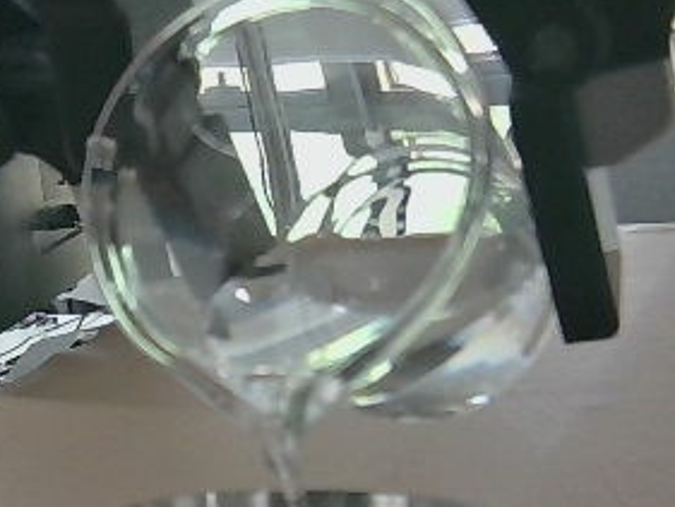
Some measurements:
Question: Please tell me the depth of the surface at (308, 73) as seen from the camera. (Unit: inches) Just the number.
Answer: 4.9

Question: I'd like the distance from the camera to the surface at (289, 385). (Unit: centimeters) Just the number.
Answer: 11.9

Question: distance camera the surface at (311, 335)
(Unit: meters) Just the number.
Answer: 0.118

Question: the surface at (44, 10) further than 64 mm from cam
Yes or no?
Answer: yes

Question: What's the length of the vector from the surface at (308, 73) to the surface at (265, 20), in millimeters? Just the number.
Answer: 8

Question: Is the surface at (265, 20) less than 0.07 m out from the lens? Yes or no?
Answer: no

